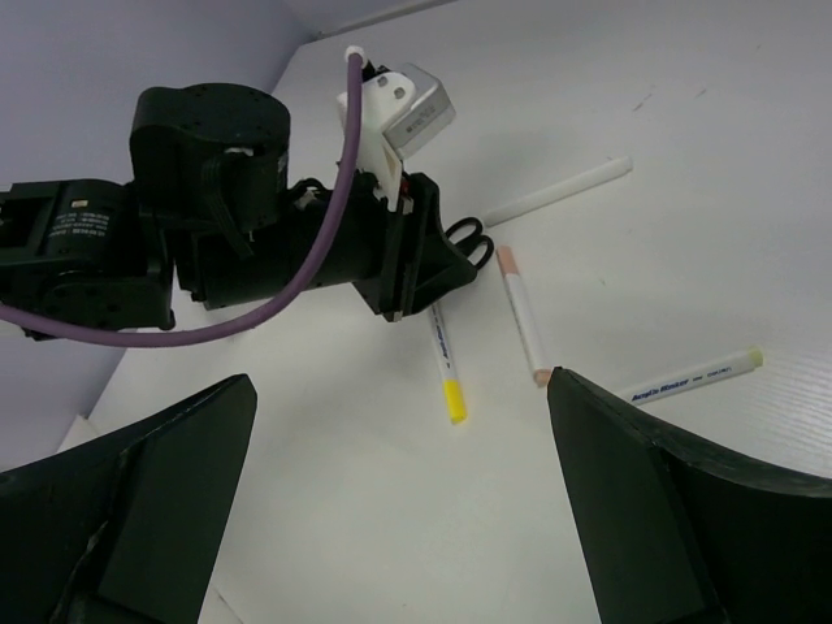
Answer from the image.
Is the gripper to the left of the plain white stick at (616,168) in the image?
Yes.
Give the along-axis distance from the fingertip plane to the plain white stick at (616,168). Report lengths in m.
0.247 metres.
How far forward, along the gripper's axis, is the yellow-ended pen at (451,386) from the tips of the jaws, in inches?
4.9 inches.
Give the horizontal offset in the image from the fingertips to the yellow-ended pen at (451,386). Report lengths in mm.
31 millimetres to the right.
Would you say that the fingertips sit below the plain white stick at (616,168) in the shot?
Yes.
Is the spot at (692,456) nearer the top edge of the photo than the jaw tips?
No.
